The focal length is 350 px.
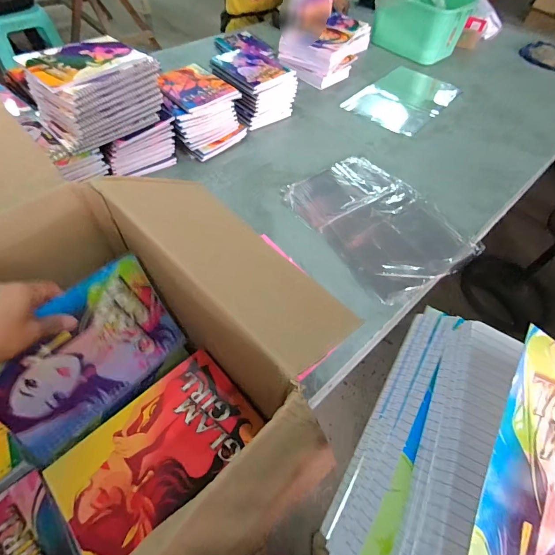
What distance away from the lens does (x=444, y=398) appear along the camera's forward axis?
242 mm

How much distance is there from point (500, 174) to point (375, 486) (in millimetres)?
915

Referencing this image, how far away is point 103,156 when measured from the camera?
73.3 centimetres

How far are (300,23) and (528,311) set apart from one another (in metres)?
1.471

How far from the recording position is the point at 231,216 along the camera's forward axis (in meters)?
0.459

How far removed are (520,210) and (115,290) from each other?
1.846 metres

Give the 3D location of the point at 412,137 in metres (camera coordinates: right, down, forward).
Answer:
(0.390, -0.408, 0.958)

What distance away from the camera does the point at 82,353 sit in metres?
0.425

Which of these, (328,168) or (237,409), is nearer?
(237,409)

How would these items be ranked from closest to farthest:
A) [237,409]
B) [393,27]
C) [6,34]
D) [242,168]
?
[237,409]
[242,168]
[393,27]
[6,34]

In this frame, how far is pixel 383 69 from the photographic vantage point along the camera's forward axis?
1.186 m

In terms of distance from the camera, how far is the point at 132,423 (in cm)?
41.9

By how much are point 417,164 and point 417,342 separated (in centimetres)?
75.2

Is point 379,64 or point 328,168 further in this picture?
point 379,64

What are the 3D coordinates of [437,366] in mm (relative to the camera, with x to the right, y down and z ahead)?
(121, 65, 266)

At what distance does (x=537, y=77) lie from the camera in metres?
1.153

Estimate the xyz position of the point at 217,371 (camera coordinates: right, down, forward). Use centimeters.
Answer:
(-7.5, 11.6, 45.6)

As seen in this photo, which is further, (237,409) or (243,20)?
(243,20)

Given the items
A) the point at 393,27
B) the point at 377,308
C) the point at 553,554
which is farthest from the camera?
the point at 393,27

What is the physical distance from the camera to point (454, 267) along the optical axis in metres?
0.730

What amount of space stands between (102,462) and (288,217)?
1.790 feet

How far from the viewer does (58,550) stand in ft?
1.182

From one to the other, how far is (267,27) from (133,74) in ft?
3.147
